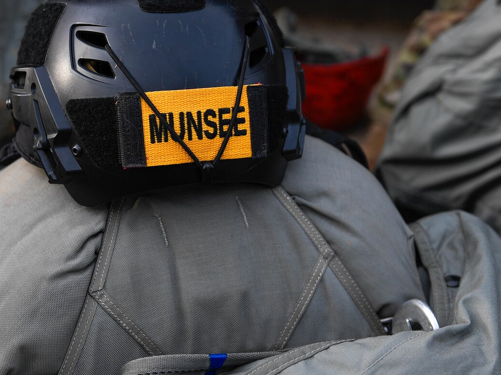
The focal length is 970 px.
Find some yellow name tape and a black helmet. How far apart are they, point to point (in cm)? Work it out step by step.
Yellow name tape: pixel (192, 124), depth: about 73.8 cm
Black helmet: pixel (154, 85), depth: about 73.2 cm
Offset across the image: about 4.1 cm
Depth offset = 73.8 - 73.2 = 0.6 cm
Total distance = sqrt(offset across the image^2 + depth offset^2) = sqrt(4.1^2 + 0.6^2) = 4.1 cm
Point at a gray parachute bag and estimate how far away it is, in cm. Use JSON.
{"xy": [164, 276], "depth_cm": 74.6}
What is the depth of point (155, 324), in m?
0.740
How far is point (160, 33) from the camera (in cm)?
74.4
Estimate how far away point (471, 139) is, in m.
1.099
